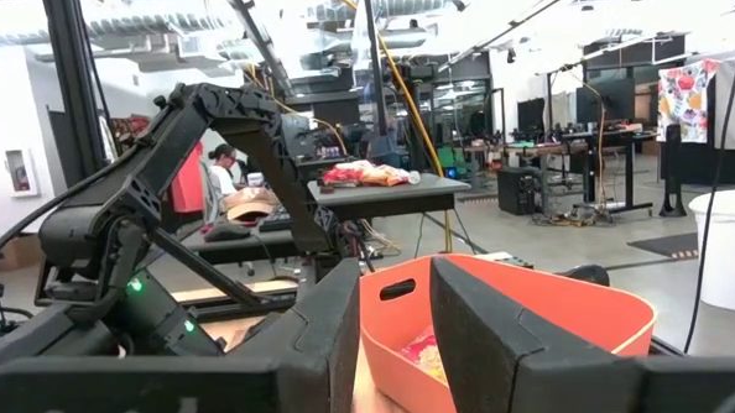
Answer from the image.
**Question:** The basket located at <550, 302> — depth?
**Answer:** Approximately 0.436 m

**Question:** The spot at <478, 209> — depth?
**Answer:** Approximately 5.254 m

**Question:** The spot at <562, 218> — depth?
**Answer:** Approximately 4.256 m

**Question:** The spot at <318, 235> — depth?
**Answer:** Approximately 0.679 m

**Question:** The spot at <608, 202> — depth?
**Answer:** Approximately 4.380 m

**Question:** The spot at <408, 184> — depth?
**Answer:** Approximately 1.149 m

